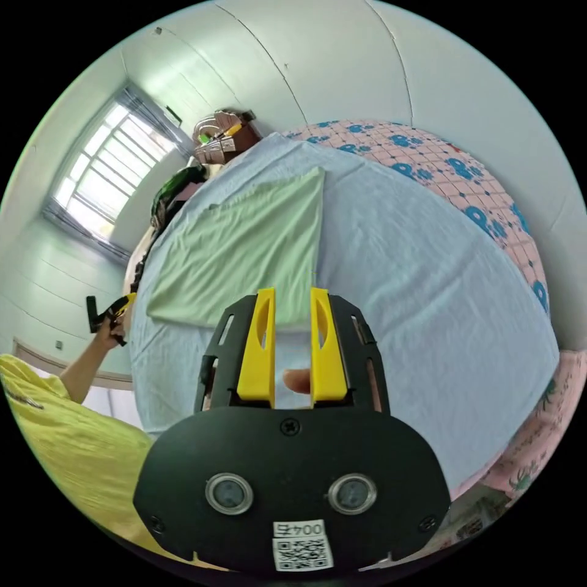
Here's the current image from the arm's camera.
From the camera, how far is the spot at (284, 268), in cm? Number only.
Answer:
26.9
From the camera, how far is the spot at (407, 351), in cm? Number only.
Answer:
17.1
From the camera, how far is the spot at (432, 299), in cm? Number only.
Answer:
17.5
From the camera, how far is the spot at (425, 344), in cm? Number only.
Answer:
16.4
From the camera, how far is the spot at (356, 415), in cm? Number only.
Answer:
4.7
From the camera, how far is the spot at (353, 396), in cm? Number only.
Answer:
5.7
